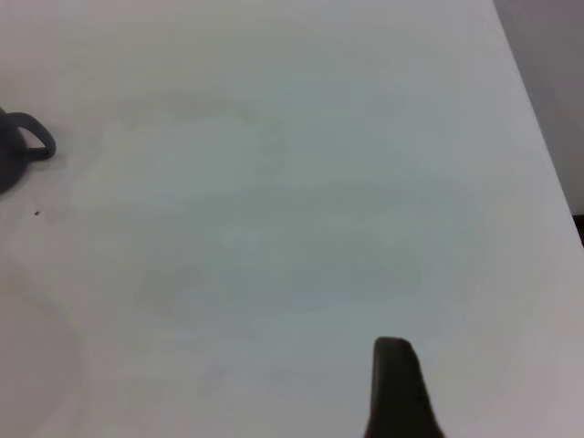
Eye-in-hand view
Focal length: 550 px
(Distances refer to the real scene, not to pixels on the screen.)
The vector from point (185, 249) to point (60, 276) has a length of 115 millimetres.
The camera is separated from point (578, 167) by 914 millimetres.
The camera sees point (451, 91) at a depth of 618 millimetres.
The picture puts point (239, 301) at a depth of 500 millimetres.
